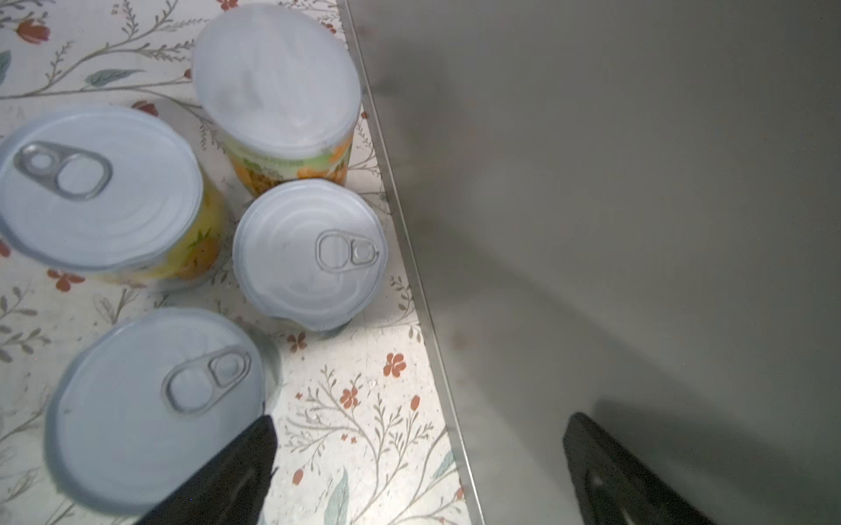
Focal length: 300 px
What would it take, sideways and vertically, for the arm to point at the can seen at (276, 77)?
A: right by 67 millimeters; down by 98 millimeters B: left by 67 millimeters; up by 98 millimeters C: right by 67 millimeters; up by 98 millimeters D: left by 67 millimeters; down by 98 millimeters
B

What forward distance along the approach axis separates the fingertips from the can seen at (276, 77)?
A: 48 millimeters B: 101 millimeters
B

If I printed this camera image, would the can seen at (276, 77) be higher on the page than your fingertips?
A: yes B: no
A

